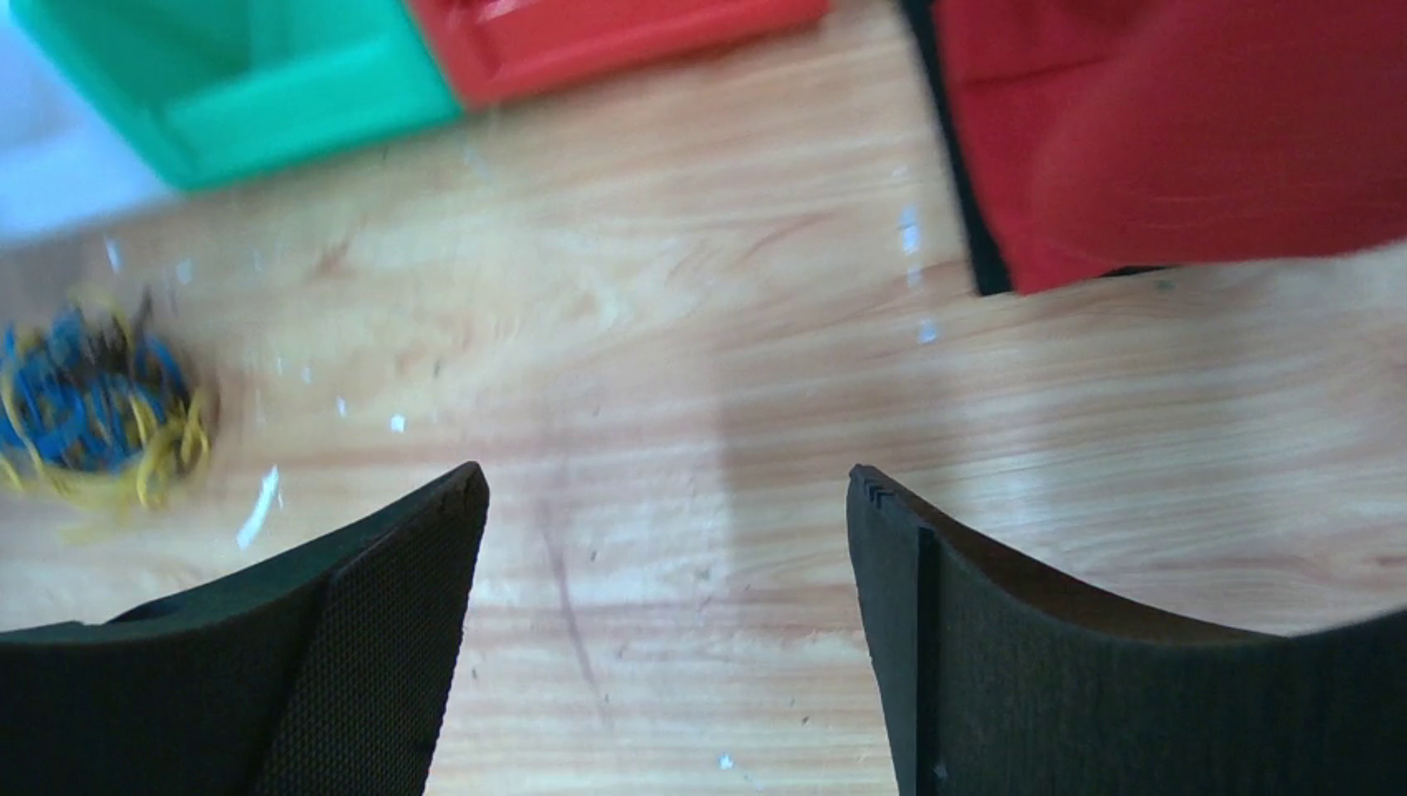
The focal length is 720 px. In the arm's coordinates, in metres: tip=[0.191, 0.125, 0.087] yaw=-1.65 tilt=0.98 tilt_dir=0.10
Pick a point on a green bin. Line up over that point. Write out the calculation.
Green bin: at (241, 87)
Where the gripper would land: (744, 477)
Offset right in the picture ≈ -0.156 m
Offset up in the picture ≈ 0.126 m
Picture right, in the arm's axes = (cos(yaw), sin(yaw)) = (cos(-1.65), sin(-1.65)) = (-0.079, -0.997)
Picture up, in the arm's axes = (-sin(yaw), cos(yaw)) = (0.997, -0.079)
Move = offset right · picture right + offset up · picture up = -0.156 · (-0.079, -0.997) + 0.126 · (0.997, -0.079) = (0.138, 0.146) m
Goal = tip + move = (0.191, 0.125) + (0.138, 0.146) = (0.329, 0.271) m
Length of the move = √(0.138² + 0.146²) = 0.201 m
Lined up already (within 0.02 m)? 0.201 ≥ 0.02, so no
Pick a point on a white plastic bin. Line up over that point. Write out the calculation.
White plastic bin: at (75, 178)
Where the gripper would land: (744, 477)
Offset right in the picture ≈ -0.241 m
Offset up in the picture ≈ 0.107 m
Picture right, in the arm's axes = (cos(yaw), sin(yaw)) = (cos(-1.65), sin(-1.65)) = (-0.079, -0.997)
Picture up, in the arm's axes = (-sin(yaw), cos(yaw)) = (0.997, -0.079)
Move = offset right · picture right + offset up · picture up = -0.241 · (-0.079, -0.997) + 0.107 · (0.997, -0.079) = (0.126, 0.232) m
Goal = tip + move = (0.191, 0.125) + (0.126, 0.232) = (0.317, 0.357) m
Length of the move = √(0.126² + 0.232²) = 0.264 m
Lined up already (within 0.02 m)? 0.264 ≥ 0.02, so no
